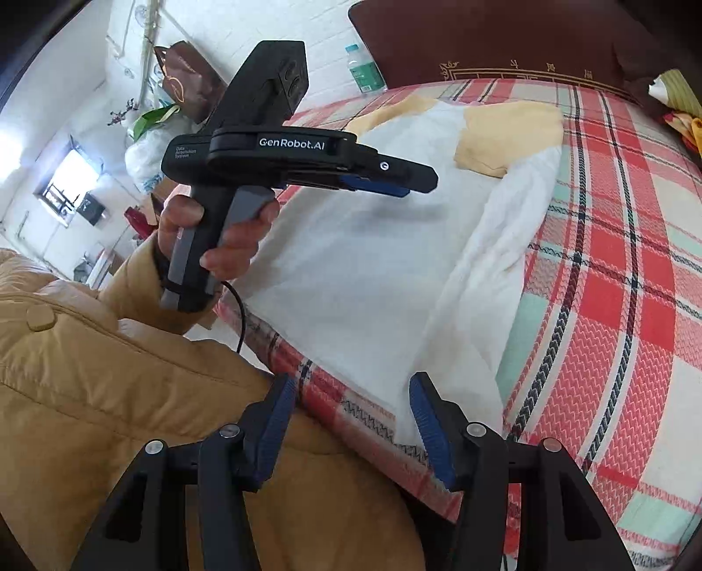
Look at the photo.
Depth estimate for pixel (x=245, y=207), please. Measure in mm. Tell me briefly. Pixel (x=245, y=207) lies at roughly 146 mm from the camera.
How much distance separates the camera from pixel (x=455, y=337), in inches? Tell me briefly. From the viewpoint of this photo, pixel (x=455, y=337) is 5.9 in away.
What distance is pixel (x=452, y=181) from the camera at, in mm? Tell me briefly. From the lens, pixel (x=452, y=181) is about 217 mm away.
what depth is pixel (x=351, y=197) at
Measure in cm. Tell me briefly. Pixel (x=351, y=197) has a depth from the camera of 26.8 cm.
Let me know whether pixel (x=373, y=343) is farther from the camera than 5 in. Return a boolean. true
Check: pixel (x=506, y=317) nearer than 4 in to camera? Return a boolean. false
